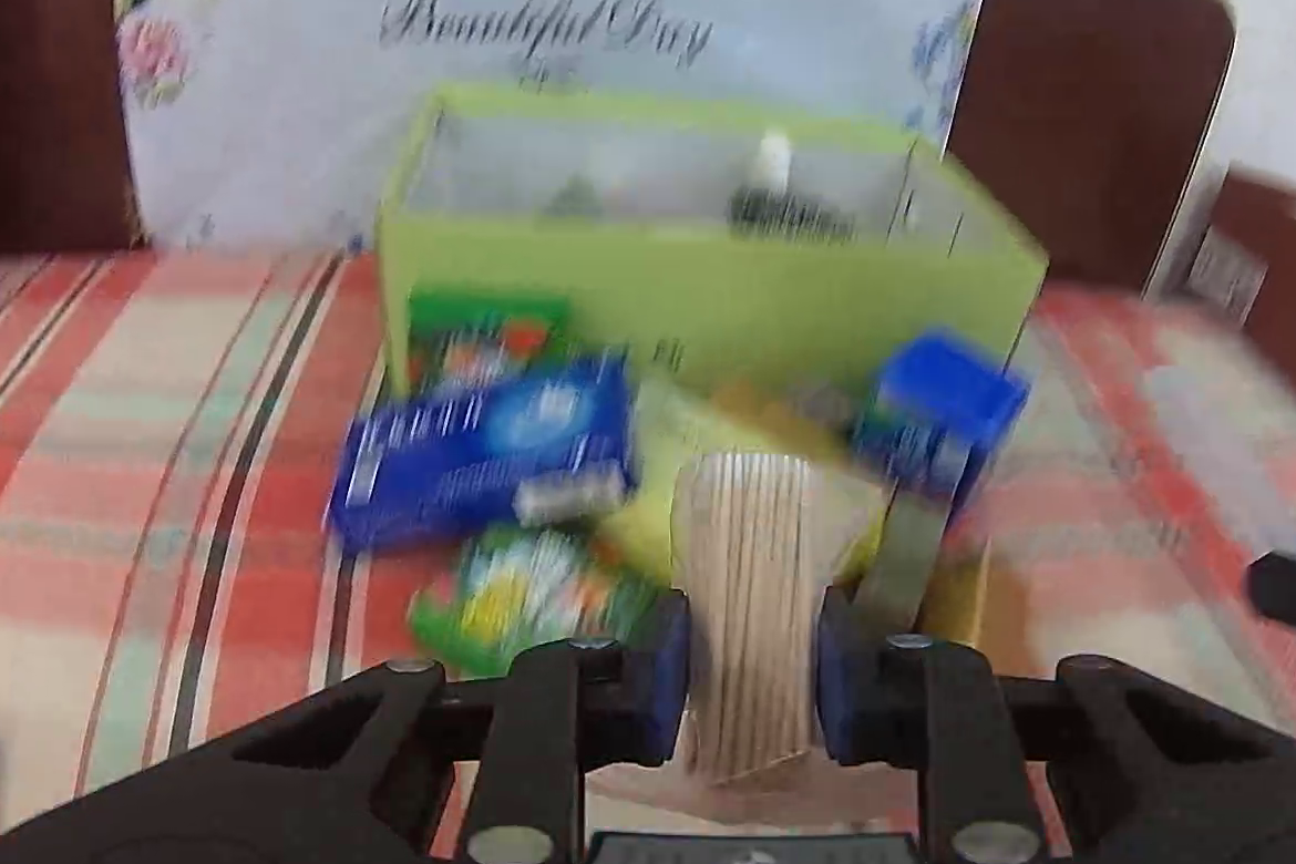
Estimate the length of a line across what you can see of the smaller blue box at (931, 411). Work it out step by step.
Physical size ≈ 5.3 cm
Edges: (878, 378), (995, 451)
Apparent size = √((995 − 878)² + (451 − 378)²) = 138 px
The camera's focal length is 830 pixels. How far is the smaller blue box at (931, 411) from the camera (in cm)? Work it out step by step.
Distance = focal length × physical size / apparent size = 830 × 5.3 / 138 = 31.9 cm
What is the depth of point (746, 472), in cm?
14.1
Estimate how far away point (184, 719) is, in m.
0.196
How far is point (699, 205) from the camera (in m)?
0.455
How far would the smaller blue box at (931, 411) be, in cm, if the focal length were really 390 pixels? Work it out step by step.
Distance = focal length × physical size / apparent size = 390 × 5.3 / 138 = 15.0 cm
